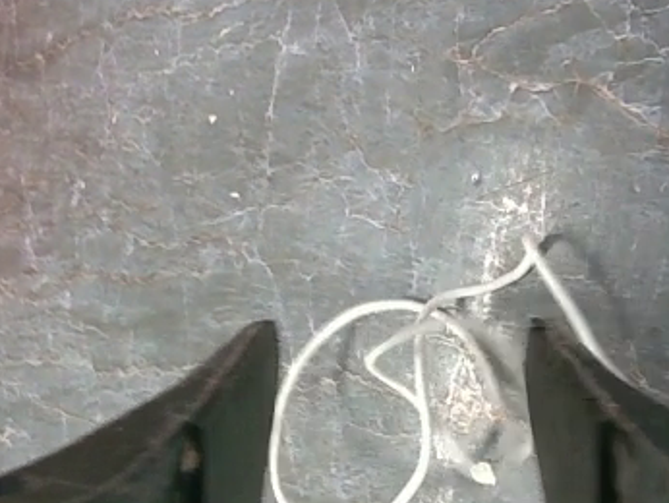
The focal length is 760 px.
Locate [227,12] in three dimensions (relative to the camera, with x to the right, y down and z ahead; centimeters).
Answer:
(-3.3, -7.5, 24.1)

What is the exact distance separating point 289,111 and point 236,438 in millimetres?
133

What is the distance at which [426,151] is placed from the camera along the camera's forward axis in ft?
0.671

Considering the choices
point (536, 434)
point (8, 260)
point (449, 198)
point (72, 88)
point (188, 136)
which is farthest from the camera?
point (8, 260)

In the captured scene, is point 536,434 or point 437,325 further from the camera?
point 437,325

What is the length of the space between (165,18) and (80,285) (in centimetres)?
9.9

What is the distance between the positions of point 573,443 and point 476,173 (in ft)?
0.331

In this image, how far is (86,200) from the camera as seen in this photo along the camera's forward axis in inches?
10.98

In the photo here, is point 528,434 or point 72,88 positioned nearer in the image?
point 528,434

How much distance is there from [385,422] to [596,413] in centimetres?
12.2

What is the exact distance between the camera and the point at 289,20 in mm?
229

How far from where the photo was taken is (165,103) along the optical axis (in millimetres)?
257

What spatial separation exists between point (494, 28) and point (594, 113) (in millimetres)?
35

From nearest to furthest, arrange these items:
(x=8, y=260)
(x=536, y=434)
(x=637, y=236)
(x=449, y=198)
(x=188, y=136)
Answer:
(x=536, y=434)
(x=637, y=236)
(x=449, y=198)
(x=188, y=136)
(x=8, y=260)

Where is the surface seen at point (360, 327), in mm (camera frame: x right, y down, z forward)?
(8, 22, 218)

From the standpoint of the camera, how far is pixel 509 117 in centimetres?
19.1

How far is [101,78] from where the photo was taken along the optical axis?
273mm

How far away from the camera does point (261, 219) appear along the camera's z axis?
0.236 meters

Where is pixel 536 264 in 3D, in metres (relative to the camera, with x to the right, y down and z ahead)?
(0.051, 0.003, 0.188)

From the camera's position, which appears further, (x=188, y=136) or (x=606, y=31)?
(x=188, y=136)

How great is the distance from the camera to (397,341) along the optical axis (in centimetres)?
21.0

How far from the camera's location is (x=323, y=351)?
22.4 centimetres

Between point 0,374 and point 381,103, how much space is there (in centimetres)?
19.4
